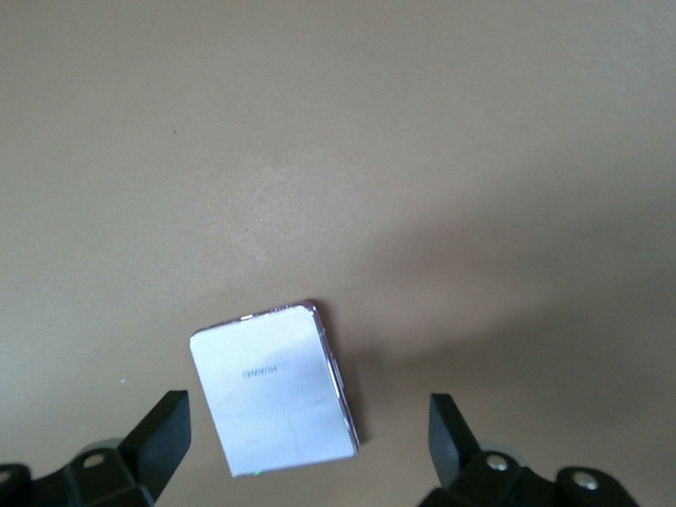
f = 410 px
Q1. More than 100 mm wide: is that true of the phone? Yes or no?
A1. no

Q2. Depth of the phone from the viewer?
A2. The depth of the phone is 217 mm.

